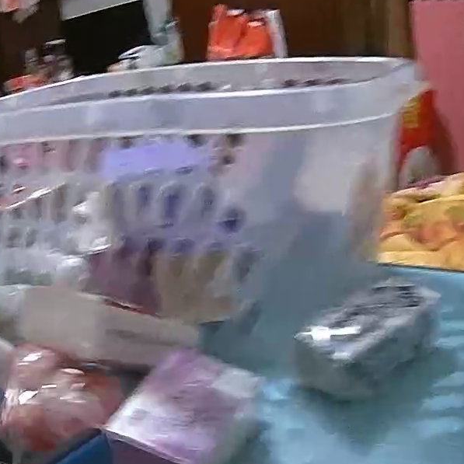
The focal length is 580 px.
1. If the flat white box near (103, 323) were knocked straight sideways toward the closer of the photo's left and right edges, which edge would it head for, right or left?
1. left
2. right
1.
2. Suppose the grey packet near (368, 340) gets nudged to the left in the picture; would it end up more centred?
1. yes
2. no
1.
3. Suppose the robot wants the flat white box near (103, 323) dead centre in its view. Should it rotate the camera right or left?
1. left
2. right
1.
